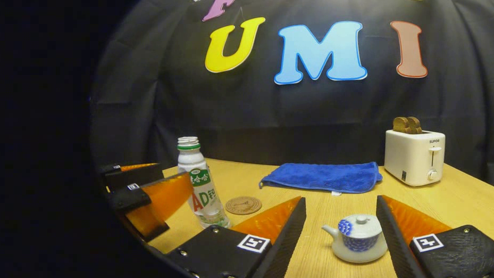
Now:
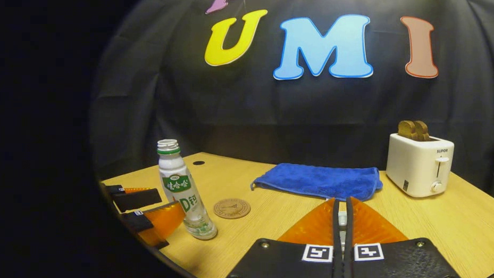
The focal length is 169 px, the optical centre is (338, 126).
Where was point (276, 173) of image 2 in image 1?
[281, 172]
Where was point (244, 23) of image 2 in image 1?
[243, 30]
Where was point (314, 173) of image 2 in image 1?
[317, 170]
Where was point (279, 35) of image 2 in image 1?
[278, 42]
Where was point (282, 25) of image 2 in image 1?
[280, 32]
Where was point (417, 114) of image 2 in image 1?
[410, 111]
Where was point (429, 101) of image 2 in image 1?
[421, 99]
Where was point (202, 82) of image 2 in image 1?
[203, 88]
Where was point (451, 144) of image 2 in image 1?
[443, 135]
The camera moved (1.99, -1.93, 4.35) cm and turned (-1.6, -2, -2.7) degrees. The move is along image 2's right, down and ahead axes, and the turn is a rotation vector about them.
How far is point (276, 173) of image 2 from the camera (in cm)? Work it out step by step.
Same point in image 1: (281, 172)
Lens distortion: too large to triangulate
Estimated depth ≈ 49.6 cm
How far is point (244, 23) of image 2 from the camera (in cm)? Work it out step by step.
Same point in image 1: (243, 30)
Lens distortion: too large to triangulate
Estimated depth ≈ 52.9 cm
